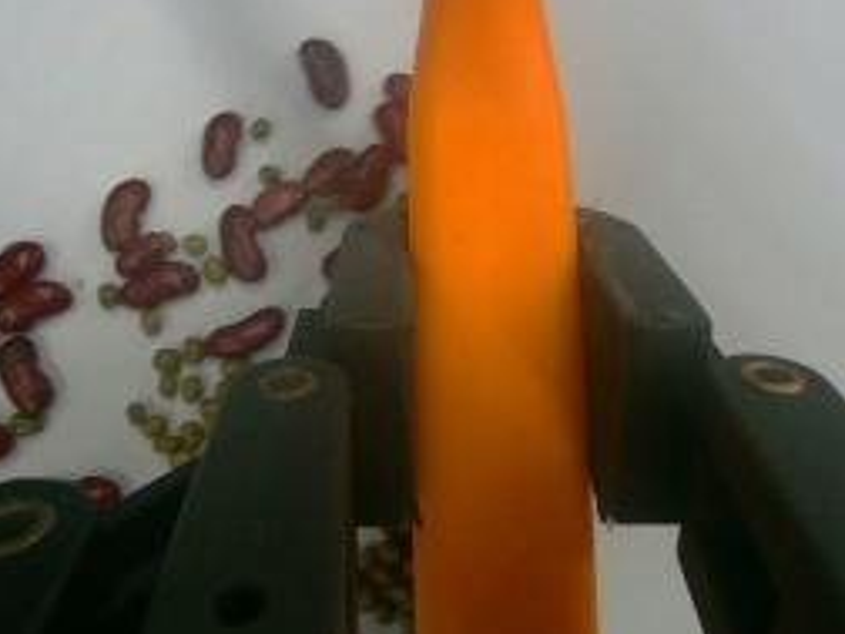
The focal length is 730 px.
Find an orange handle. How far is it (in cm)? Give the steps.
Position in the image: (504, 548)
Endpoints: (417, 279), (575, 277)
Size in pixels = sqrt((575 - 417)^2 + (279 - 277)^2) = 158 px
Physical size: about 1.9 cm
Depth = focal length * physical size / size in pixels = 730 * 1.9 / 158 = 8.8 cm
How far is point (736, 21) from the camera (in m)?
0.19
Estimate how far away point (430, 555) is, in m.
0.09
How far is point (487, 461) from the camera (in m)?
0.09
